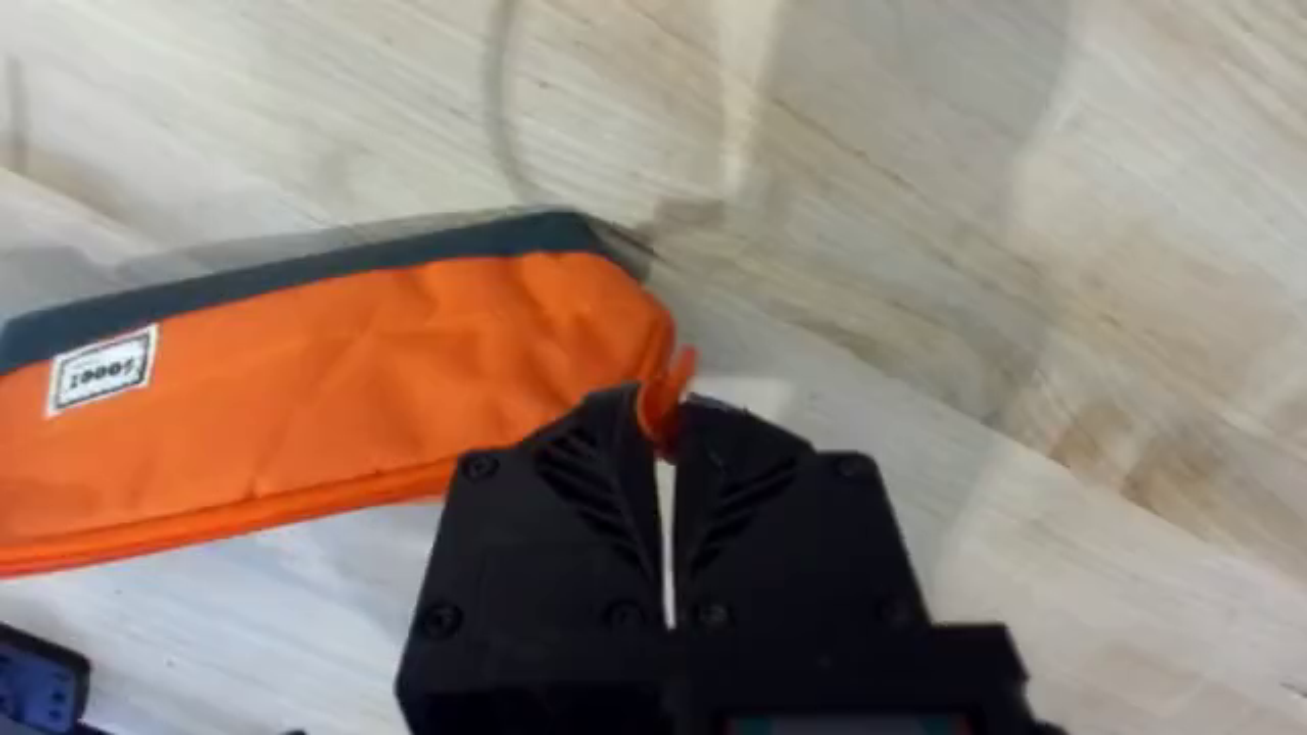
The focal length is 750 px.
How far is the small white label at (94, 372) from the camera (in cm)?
23.9
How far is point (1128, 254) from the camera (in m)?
0.247
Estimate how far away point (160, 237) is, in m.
0.282
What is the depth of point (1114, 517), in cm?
30.0
